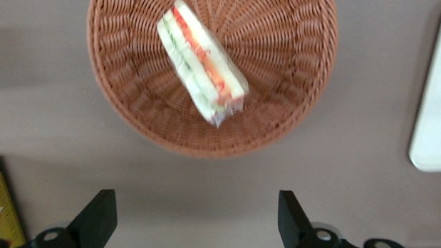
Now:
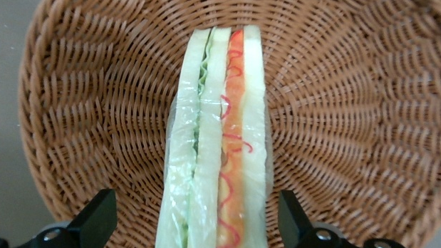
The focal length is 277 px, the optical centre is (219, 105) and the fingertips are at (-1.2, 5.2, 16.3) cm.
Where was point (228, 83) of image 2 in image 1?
[184, 34]
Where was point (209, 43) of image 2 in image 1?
[166, 24]
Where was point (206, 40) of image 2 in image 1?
[164, 23]
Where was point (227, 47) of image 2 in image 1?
[174, 18]
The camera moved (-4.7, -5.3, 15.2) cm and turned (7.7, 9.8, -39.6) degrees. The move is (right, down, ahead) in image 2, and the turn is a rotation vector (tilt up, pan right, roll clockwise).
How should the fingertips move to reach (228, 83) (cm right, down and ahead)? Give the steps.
Match in image 1: (184, 34)
Lens distortion: small
Corrected for the turn = (184, 34) rotated by (-7.7, -9.8, 39.6) degrees = (181, 47)
Shift in x = 181 − 228 = -47 px
Pixels from centre = 181 − 219 = -38 px
Depth = (focal length × move right − pixels from centre × move ahead) / shift = (277 × (-4.7) − (-38) × 15.2) / (-47) = (-1301.9 − (-577.6)) / (-47) = -724.3 / (-47) = 15.4 cm
Right of the camera = (x − centre x) × depth / focal length = (228 − 219) × 15.4 / 277 = 0.5 cm
Down from the camera = (y − centre y) × depth / focal length = (83 − 105) × 15.4 / 277 = -1.2 cm
From the fingertips = (right, down, depth) − fingertips = (0.5, -1.2, 15.4) − (-1.2, 5.2, 16.3) = (1.7, -6.4, -0.9) cm
Would closing now pinch that exact spot? no
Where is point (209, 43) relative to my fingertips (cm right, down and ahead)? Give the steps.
Match in image 1: (166, 24)
Lens distortion: small
Corrected for the turn = (166, 24) rotated by (-7.7, -9.8, 39.6) degrees = (174, 28)
Shift in x = 174 − 209 = -35 px
Pixels from centre = 174 − 219 = -45 px
Depth = (focal length × move right − pixels from centre × move ahead) / shift = (277 × (-4.7) − (-45) × 15.2) / (-35) = (-1301.9 − (-684)) / (-35) = -617.9 / (-35) = 17.7 cm
Right of the camera = (x − centre x) × depth / focal length = (209 − 219) × 17.7 / 277 = -0.6 cm
Down from the camera = (y − centre y) × depth / focal length = (43 − 105) × 17.7 / 277 = -4.0 cm
From the fingertips = (right, down, depth) − fingertips = (-0.6, -4.0, 17.7) − (-1.2, 5.2, 16.3) = (0.6, -9.2, 1.4) cm
Would closing now pinch that exact spot? no
